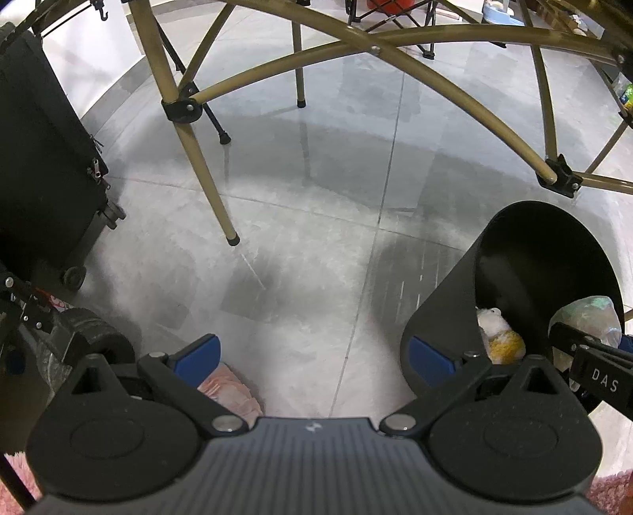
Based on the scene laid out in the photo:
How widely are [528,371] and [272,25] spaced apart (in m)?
1.45

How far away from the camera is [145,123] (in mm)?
725

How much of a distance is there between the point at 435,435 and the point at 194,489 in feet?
0.16

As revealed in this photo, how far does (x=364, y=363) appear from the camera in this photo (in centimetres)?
44.3

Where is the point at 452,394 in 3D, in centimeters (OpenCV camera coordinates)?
(3.7, 3.5, 6.8)

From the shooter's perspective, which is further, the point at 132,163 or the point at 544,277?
the point at 132,163

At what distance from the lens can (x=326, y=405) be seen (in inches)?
16.44

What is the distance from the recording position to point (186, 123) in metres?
0.28

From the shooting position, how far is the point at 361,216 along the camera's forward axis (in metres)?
0.55

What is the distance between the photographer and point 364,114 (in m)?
0.68

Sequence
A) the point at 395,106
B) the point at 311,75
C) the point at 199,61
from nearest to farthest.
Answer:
the point at 199,61, the point at 395,106, the point at 311,75

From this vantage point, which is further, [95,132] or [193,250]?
[95,132]

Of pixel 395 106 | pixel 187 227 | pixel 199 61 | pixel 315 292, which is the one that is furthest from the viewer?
pixel 395 106

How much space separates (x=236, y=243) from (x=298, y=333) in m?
0.20

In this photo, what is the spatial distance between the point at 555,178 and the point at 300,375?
1.402ft

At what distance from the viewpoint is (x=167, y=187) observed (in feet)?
1.98

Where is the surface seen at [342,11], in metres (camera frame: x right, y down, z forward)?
(0.134, -1.252, 1.058)

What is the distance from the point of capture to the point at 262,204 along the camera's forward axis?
1.873 ft

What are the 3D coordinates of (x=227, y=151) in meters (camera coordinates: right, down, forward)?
(-0.206, -0.267, 0.639)

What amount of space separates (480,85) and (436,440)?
1.12 m

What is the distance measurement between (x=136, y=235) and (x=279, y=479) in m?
0.65

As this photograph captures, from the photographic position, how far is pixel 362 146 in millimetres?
630
